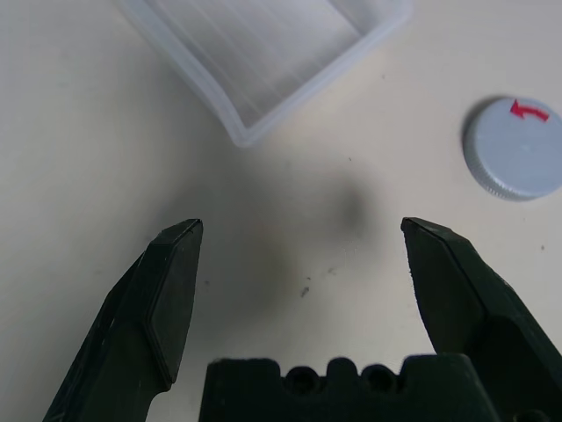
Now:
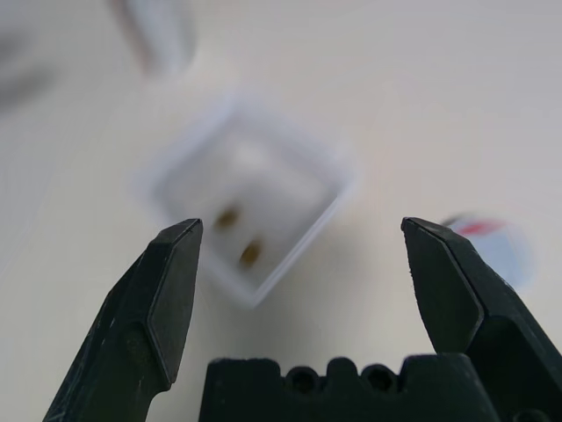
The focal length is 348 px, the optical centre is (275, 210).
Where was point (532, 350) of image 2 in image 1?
on the gripper
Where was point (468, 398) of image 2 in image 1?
on the gripper
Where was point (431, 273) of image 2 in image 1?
on the gripper
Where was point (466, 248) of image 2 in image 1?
on the gripper
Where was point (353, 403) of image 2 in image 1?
on the gripper
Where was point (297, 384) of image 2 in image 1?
on the gripper
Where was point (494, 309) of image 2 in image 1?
on the gripper
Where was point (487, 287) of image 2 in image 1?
on the gripper
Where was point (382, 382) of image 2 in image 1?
on the gripper
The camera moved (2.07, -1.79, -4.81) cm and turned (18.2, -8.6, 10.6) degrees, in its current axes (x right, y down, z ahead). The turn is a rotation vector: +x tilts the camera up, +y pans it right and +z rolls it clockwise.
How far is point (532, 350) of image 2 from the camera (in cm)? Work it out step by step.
In image 1: it moves with the camera, so can't triangulate
Depth by eye ≈ 6.7 cm
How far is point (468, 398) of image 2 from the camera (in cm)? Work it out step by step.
In image 1: it moves with the camera, so can't triangulate
Depth by eye ≈ 5.5 cm
